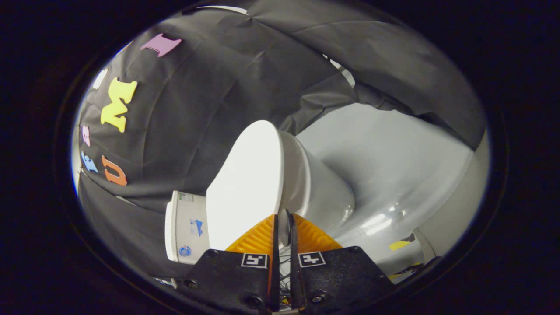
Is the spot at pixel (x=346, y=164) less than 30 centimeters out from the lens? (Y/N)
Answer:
N.
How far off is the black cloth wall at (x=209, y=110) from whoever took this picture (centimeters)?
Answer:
73.9 centimeters.
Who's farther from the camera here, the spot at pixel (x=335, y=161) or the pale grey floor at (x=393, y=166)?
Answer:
The spot at pixel (x=335, y=161).
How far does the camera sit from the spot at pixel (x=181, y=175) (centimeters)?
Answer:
91.2 centimeters.
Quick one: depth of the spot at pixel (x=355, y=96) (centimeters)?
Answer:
65.5 centimeters.
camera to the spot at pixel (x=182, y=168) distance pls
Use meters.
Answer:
0.882 meters.
